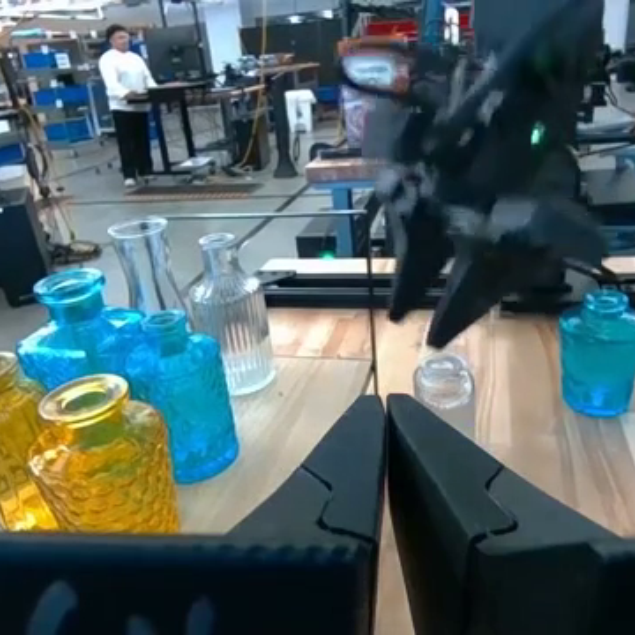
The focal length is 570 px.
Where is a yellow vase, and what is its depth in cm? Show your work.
Position in the image: (99, 464)
Edges: (30, 454), (168, 454)
Size in the image = 168 - 30 = 138 px
Physical size ≈ 7.1 cm
Distance from the camera = focal length · physical size / size in the image = 570 · 7.1 / 138 = 29.3 cm
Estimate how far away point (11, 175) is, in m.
4.40
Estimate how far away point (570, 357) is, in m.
0.48
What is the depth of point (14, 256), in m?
3.27
